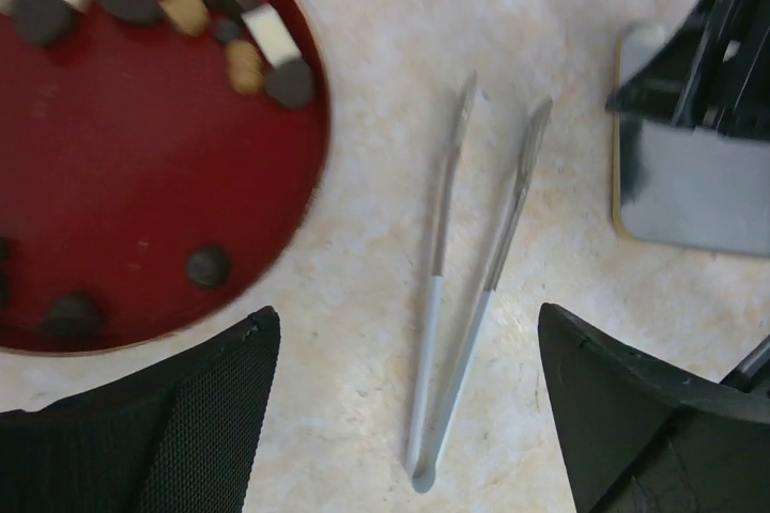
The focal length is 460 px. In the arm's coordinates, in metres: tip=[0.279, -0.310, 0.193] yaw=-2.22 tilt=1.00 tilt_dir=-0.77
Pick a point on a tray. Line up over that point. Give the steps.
Tray: at (709, 189)
Where the gripper would land: (360, 312)
Error right in the image ≈ 0.298 m
Error up in the image ≈ 0.105 m
Image right, in the arm's axes = (cos(yaw), sin(yaw)) = (cos(-2.22), sin(-2.22)) = (-0.605, -0.797)
Image up, in the arm's axes = (-sin(yaw), cos(yaw)) = (0.797, -0.605)
Move = error right × image right + error up × image up = 0.298 × (-0.605, -0.797) + 0.105 × (0.797, -0.605) = (-0.097, -0.301) m
New position = tip + move = (0.279, -0.310) + (-0.097, -0.301) = (0.182, -0.611) m
Distance to move = √((-0.097)² + (-0.301)²) = 0.316 m
Lined up before moving (within 0.02 m)? 0.316 ≥ 0.02, so no
